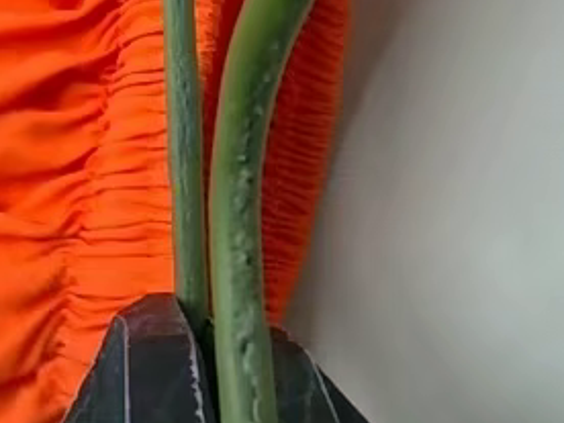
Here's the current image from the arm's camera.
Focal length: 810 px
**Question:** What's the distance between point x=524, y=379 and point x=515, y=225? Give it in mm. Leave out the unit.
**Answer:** 22

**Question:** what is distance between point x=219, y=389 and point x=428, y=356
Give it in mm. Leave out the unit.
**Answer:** 62

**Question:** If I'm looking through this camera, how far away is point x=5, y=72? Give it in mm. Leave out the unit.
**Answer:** 130

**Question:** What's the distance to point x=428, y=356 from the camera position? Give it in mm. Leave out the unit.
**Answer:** 123

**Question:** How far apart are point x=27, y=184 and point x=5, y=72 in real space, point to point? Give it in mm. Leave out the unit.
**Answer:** 21

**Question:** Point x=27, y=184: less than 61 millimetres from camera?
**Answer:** no

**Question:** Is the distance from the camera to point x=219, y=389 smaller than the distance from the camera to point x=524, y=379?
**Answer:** yes

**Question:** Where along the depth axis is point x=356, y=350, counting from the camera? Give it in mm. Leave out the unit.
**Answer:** 125

